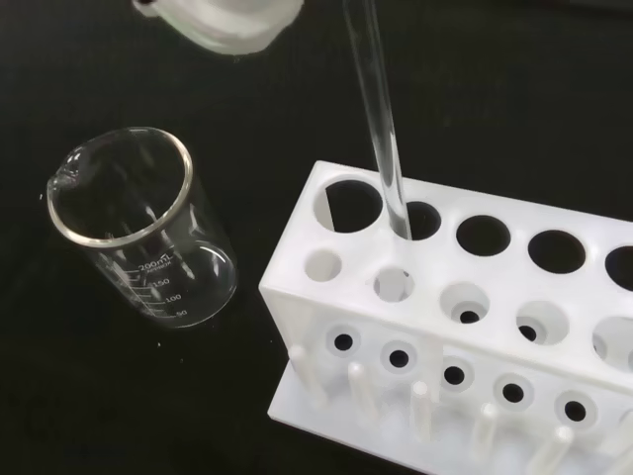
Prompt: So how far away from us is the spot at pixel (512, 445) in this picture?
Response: 27.8 cm

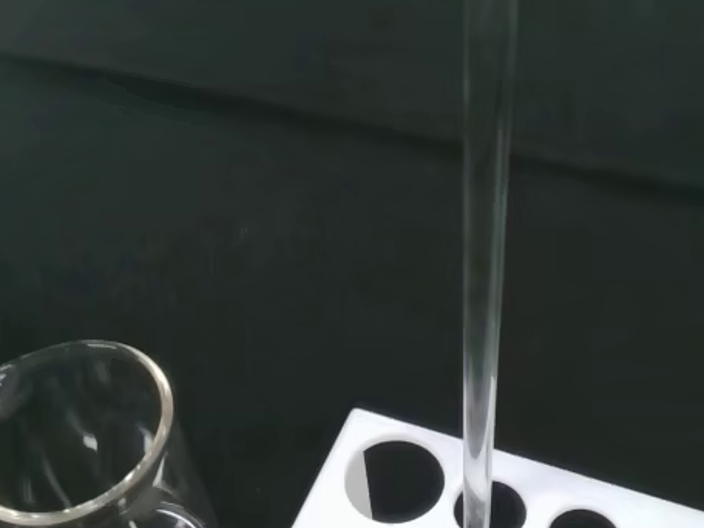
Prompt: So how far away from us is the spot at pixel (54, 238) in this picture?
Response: 49.9 cm

